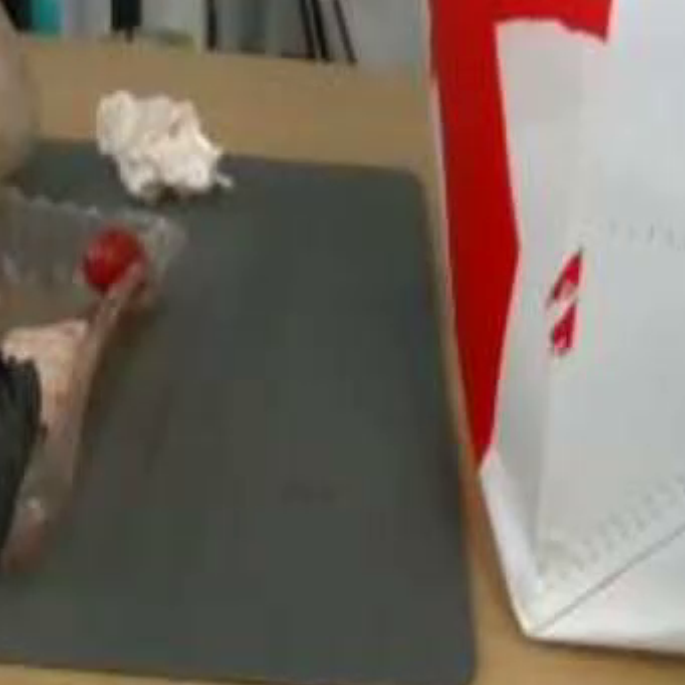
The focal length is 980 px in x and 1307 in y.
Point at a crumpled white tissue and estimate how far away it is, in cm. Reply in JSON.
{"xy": [157, 145], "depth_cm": 55.6}
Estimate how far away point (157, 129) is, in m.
0.562
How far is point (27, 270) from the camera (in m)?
0.459
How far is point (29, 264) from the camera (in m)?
0.459
